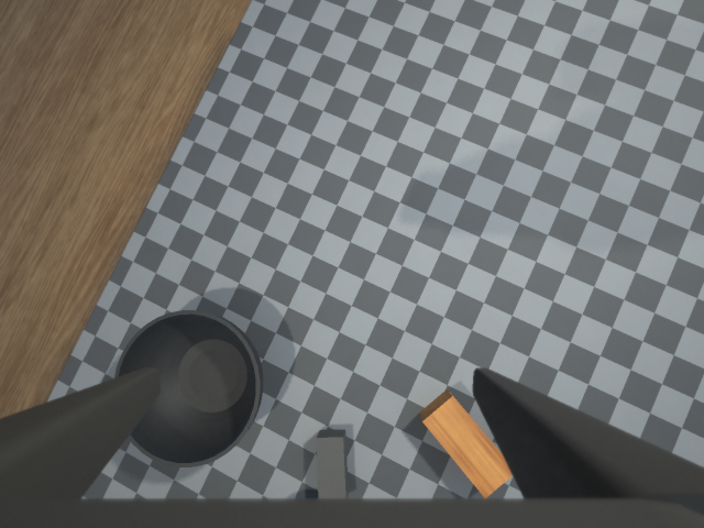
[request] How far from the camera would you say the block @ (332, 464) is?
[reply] 29 cm
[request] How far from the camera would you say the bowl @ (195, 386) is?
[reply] 32 cm
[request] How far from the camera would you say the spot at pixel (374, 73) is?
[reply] 34 cm
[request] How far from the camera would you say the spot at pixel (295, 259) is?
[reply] 32 cm
